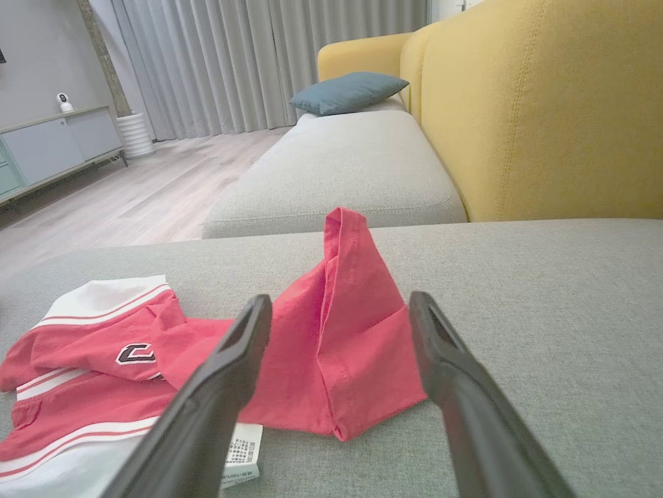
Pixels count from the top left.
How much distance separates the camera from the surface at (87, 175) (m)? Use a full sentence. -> The surface at (87, 175) appears at a camera distance of 2.926 m.
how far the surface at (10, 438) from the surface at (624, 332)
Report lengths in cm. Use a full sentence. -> The segment joining the surface at (10, 438) and the surface at (624, 332) has a length of 49.1 cm.
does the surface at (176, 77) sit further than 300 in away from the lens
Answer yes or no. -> No
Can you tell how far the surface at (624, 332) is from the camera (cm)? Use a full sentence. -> Along the camera's viewing axis, the surface at (624, 332) is 26.2 cm out.
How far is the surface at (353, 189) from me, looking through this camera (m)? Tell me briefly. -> The depth of the surface at (353, 189) is 0.714 m.
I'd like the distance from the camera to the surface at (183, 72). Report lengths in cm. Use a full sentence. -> The camera sees the surface at (183, 72) at a depth of 365.5 cm.
